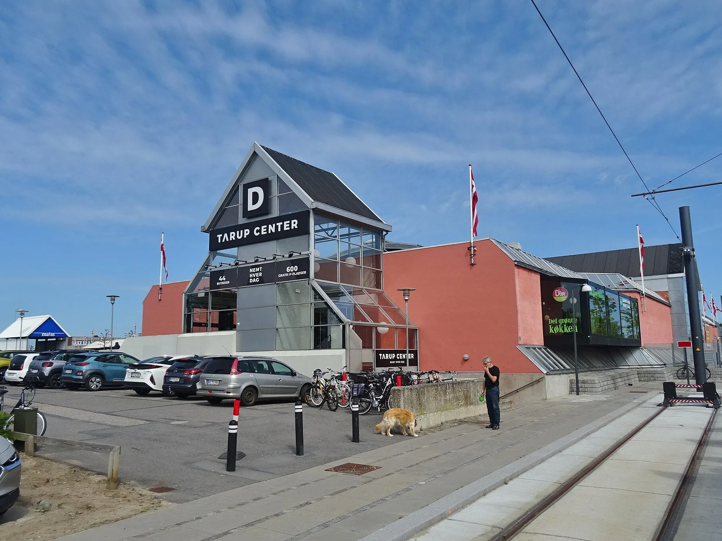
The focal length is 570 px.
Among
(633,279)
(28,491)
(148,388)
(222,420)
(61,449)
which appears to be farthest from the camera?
(633,279)

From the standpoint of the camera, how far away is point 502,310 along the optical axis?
2453cm

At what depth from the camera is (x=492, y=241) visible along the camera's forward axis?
25118 mm

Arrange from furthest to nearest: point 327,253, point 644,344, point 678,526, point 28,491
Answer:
point 644,344
point 327,253
point 28,491
point 678,526

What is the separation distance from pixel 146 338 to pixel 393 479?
84.7ft

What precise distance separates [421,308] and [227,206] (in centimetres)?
1135

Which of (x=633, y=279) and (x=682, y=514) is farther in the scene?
(x=633, y=279)

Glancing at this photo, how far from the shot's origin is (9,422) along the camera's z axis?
9.54 meters

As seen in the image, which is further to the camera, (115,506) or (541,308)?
(541,308)

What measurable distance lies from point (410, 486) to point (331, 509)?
152 cm

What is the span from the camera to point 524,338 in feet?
80.5

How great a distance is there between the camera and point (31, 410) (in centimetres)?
999

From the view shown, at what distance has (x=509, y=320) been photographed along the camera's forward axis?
24274 millimetres

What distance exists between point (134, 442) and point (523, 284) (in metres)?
18.4

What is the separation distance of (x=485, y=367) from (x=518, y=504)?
21.4 ft

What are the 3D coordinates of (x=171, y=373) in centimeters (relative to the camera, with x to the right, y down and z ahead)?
(-638, 346, 1940)

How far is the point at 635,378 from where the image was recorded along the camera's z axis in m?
32.9

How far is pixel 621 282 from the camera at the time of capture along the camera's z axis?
4915 centimetres

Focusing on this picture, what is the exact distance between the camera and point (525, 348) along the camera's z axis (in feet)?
78.8

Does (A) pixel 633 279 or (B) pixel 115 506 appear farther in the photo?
(A) pixel 633 279

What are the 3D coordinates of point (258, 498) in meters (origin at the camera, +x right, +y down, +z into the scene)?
(-1.30, 2.87, 7.24)

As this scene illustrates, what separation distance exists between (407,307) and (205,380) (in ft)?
42.4

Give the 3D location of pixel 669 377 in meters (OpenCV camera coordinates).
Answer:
(20.04, 6.95, 36.81)
